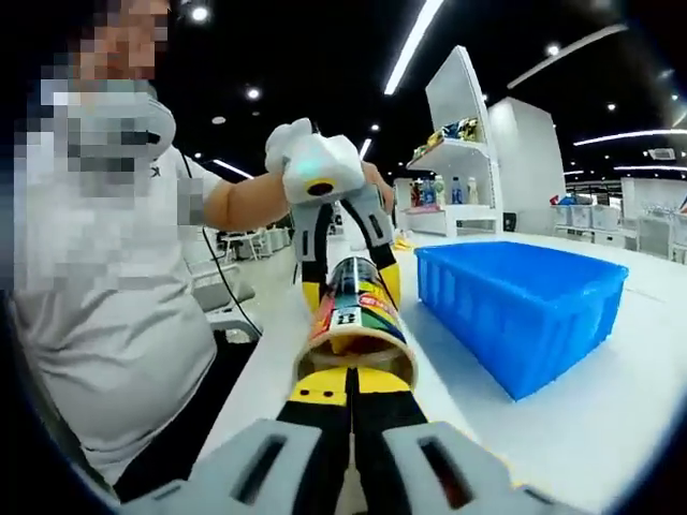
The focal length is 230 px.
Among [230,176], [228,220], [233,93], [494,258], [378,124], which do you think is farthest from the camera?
[230,176]

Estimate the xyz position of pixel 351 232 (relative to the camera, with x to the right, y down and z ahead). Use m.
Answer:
(-0.019, -0.144, 1.232)

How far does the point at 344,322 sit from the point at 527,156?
3.229m

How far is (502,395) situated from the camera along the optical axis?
0.360 ft

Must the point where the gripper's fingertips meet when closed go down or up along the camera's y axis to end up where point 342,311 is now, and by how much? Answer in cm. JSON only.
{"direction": "up", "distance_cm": 2.5}

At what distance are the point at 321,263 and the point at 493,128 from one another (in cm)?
350.8

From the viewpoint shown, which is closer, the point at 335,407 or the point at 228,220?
the point at 335,407

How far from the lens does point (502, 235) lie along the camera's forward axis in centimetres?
101.6

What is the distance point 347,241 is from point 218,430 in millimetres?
1134

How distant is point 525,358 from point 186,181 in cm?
47.5

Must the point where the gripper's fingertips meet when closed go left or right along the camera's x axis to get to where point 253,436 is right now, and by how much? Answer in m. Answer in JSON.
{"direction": "left", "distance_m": 0.041}

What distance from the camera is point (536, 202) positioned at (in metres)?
2.092

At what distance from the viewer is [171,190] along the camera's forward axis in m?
0.240

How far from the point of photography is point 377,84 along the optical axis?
2525 millimetres

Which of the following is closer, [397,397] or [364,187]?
[397,397]

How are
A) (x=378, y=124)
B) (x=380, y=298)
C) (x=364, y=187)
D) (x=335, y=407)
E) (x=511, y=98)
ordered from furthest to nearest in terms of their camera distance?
(x=378, y=124) > (x=511, y=98) > (x=364, y=187) > (x=380, y=298) > (x=335, y=407)

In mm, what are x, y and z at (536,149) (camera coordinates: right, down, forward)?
(2438, -1470, 2046)

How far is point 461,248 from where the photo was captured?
11.58 inches

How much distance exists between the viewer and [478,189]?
1176mm

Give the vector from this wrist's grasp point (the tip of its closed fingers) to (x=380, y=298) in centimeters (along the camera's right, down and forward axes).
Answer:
(0.6, -2.7, 2.8)

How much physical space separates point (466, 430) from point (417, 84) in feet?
11.972

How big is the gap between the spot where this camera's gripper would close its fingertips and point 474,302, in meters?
0.092

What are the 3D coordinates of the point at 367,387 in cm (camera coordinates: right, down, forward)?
(0.5, 5.5, 8.5)

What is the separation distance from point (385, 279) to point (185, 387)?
0.249 meters

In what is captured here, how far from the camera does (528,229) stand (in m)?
2.104

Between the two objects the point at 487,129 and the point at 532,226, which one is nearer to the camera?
the point at 487,129

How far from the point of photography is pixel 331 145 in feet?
0.586
